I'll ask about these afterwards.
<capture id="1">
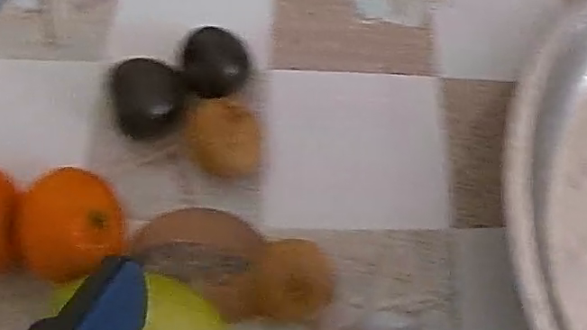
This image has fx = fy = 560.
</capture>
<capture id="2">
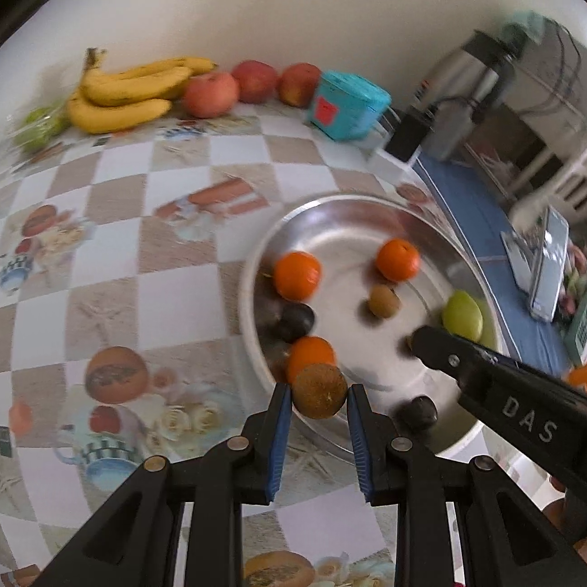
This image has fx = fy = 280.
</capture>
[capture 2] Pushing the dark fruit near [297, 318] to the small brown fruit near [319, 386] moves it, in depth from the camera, closer
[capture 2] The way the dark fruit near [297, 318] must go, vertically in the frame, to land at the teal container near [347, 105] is up.
